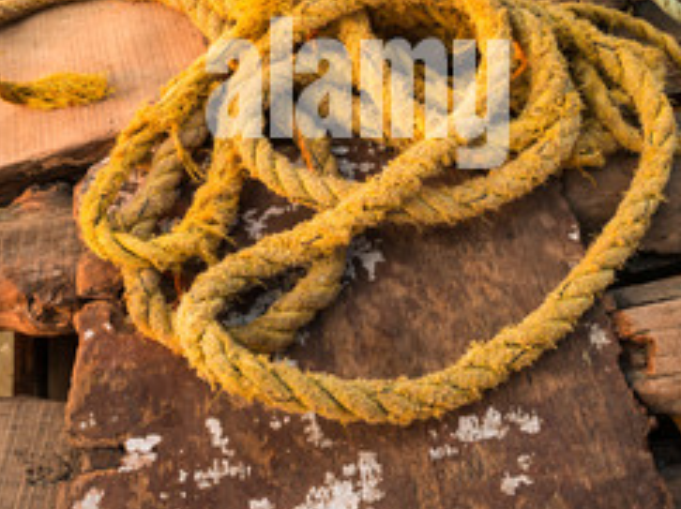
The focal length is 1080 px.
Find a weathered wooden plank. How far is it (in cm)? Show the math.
Location: (375, 336)
Edges: (71, 431), (617, 375)
Span in pixels = sqrt((617 - 71)**2 + (431 - 375)**2) = 549 px
Physical span ~ 40.6 cm
Distance from the camera = focal length * physical span / span in pixels = 1080 * 40.6 / 549 = 79.9 cm
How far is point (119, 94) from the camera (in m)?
1.058
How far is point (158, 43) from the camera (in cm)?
111.1
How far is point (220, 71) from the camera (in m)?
0.940
